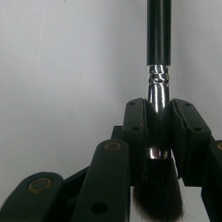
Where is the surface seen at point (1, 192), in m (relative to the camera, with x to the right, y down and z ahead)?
(-0.076, 0.058, 0.155)

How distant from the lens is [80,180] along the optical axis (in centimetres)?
6.9

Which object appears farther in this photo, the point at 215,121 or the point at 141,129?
the point at 215,121

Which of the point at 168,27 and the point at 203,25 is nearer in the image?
the point at 168,27

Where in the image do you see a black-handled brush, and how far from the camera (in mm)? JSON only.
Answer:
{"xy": [157, 51], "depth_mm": 79}

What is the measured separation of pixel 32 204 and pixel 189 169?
0.171ft

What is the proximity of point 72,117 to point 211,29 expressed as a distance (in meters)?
0.112

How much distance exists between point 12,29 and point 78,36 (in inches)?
1.67

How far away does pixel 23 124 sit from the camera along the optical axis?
14.8 cm

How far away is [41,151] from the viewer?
149 millimetres

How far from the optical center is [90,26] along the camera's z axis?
0.443 feet

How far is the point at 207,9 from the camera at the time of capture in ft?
0.410

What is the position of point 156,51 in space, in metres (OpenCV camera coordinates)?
(0.019, -0.024, 0.080)

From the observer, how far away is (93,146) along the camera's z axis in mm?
144

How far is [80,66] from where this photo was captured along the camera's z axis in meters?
0.139

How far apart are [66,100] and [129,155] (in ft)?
0.267

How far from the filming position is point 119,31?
0.133 m

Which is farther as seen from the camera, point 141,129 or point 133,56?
point 133,56
